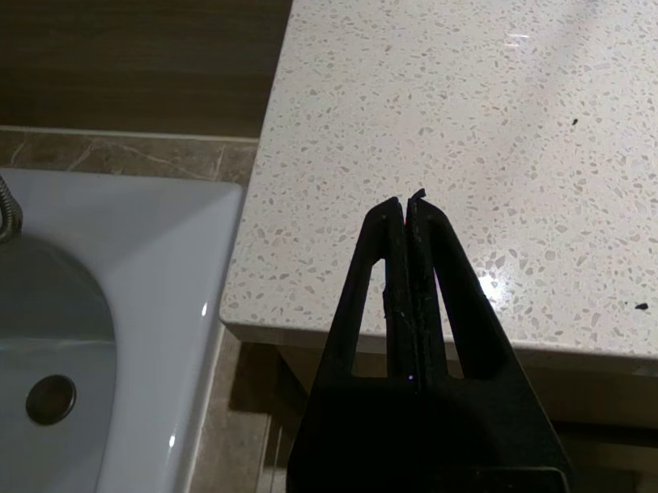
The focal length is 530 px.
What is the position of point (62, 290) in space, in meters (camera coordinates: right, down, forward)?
(-0.348, 0.058, 0.709)

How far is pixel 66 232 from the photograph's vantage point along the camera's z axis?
1.862 feet

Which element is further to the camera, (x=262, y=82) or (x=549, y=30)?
(x=262, y=82)

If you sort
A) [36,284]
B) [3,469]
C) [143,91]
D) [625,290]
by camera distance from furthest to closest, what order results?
[3,469]
[36,284]
[143,91]
[625,290]

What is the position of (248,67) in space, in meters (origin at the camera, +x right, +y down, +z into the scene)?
(-0.080, -0.180, 0.530)

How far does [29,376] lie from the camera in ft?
2.935

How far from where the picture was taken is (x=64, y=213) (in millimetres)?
578

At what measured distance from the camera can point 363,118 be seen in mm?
320

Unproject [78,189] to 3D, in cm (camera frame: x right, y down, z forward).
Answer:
(-27.4, -6.3, 59.1)

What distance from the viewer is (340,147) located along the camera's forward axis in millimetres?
312

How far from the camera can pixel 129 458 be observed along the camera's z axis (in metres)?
0.457

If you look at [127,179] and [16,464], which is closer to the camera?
[127,179]

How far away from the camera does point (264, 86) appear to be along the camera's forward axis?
1.806ft

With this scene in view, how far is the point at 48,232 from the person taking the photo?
57.0 centimetres

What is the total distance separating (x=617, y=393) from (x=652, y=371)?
57mm

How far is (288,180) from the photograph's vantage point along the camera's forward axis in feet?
0.999

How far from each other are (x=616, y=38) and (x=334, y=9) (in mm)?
191

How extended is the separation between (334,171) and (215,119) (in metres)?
0.349

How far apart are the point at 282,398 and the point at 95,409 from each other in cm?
49.7

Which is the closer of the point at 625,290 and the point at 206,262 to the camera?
the point at 625,290

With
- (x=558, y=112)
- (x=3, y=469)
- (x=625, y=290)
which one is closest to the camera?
(x=625, y=290)

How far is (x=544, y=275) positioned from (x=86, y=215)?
0.485 m

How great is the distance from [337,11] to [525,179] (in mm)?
181
